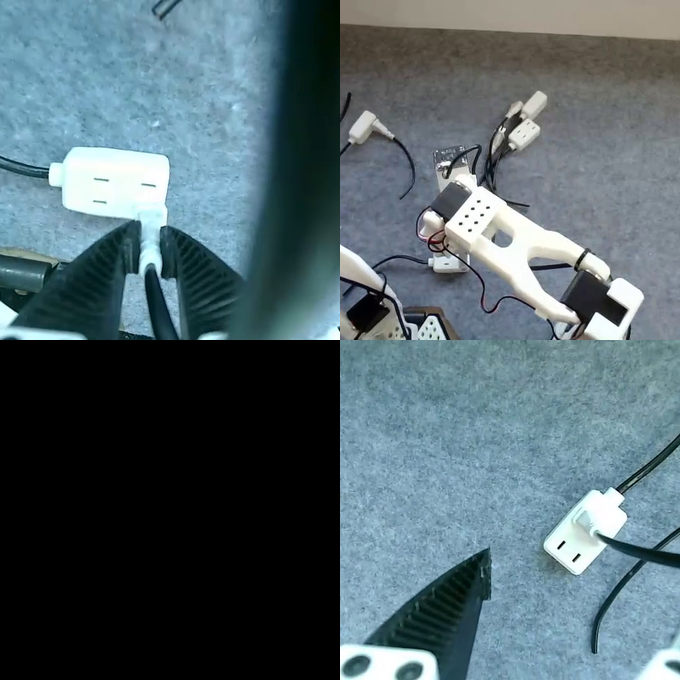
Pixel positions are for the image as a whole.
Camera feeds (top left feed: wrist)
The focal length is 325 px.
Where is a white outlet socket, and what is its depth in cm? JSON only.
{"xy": [116, 181], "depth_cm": 15.2}
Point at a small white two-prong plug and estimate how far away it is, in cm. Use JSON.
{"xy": [150, 255], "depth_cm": 11.8}
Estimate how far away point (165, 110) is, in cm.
15.4
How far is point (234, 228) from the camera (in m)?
0.185
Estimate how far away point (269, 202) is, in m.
0.177
